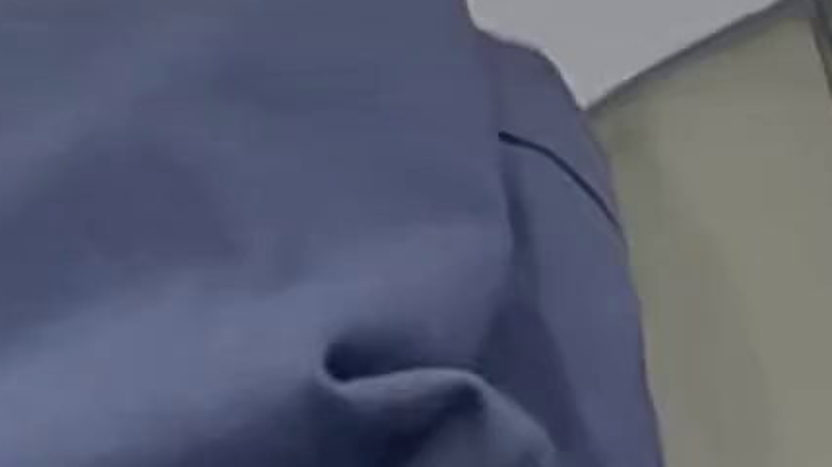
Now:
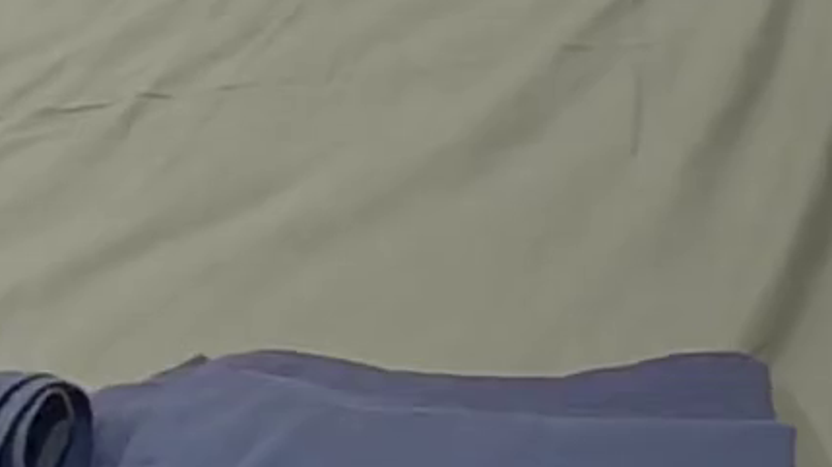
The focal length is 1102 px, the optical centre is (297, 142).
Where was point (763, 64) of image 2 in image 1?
out of view
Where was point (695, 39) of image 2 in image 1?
out of view
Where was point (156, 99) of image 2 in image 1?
out of view
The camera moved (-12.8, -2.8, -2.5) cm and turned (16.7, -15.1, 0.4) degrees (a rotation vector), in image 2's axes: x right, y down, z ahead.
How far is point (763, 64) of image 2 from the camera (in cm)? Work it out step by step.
Match in image 1: out of view, so can't triangulate
Estimated depth ≈ 36.9 cm
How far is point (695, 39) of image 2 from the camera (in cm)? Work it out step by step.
Match in image 1: out of view, so can't triangulate
Estimated depth ≈ 39.3 cm
